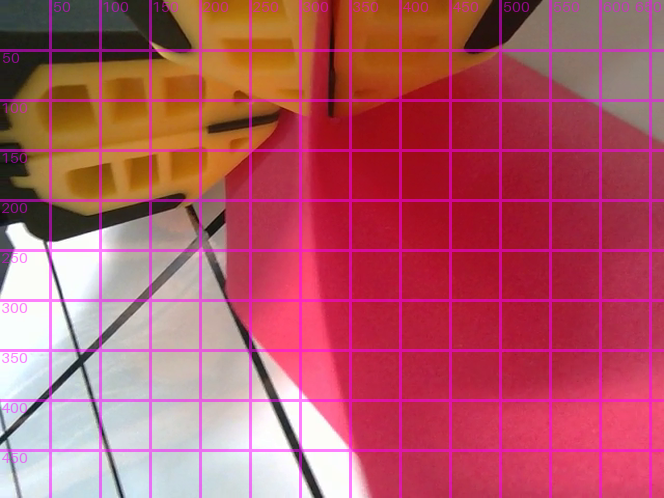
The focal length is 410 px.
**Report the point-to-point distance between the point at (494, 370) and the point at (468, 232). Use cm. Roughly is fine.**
3 cm

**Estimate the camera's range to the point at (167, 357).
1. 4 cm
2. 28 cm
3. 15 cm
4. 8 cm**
3.

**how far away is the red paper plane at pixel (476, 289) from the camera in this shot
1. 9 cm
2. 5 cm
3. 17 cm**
1.

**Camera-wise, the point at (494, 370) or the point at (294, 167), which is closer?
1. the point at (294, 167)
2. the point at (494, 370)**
2.

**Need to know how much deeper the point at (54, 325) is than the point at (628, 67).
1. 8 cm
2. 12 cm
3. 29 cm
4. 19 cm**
2.

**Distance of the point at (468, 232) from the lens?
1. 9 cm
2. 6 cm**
1.

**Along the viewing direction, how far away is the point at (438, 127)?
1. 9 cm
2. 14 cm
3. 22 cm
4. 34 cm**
1.

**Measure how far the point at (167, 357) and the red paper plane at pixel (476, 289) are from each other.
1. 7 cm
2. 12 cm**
2.

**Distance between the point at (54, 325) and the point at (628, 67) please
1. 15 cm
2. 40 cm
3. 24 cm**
3.

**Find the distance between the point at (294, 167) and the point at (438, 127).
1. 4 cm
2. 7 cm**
1.

